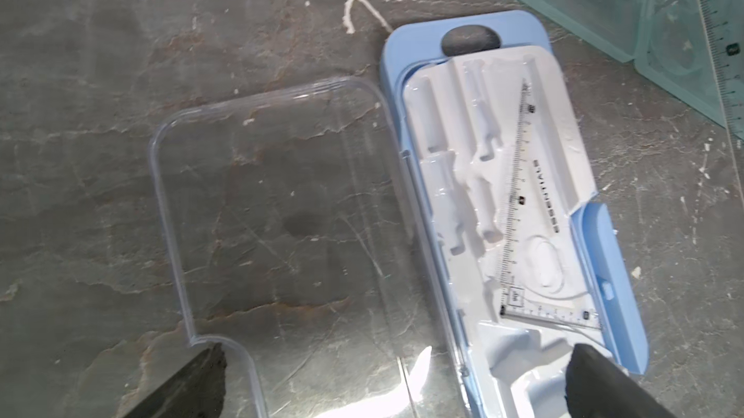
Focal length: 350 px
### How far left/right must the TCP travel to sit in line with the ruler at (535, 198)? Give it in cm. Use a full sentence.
The arm's lateral step to align the jaws with the ruler at (535, 198) is 7.1 cm to the right.

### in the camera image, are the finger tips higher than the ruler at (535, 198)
No.

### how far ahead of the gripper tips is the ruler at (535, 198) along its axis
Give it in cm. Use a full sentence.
Only counting the approach direction, the ruler at (535, 198) is forward of the fingertip plane by 9.3 cm.

